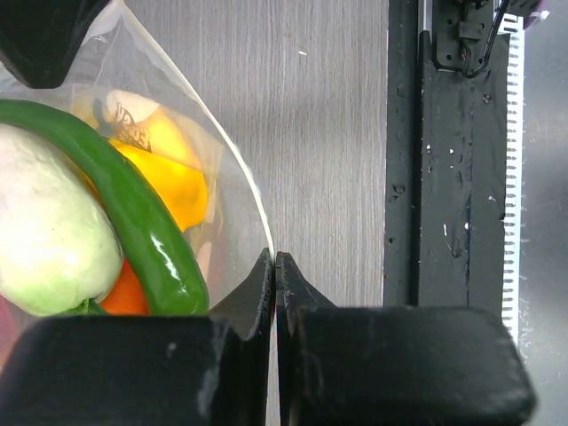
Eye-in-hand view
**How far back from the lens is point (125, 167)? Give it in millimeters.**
168 mm

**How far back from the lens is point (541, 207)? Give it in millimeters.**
408 mm

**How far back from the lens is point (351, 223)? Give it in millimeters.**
371 mm

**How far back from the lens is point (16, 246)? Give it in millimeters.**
139 mm

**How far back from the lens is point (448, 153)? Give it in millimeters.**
389 mm

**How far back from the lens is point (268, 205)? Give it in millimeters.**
356 mm

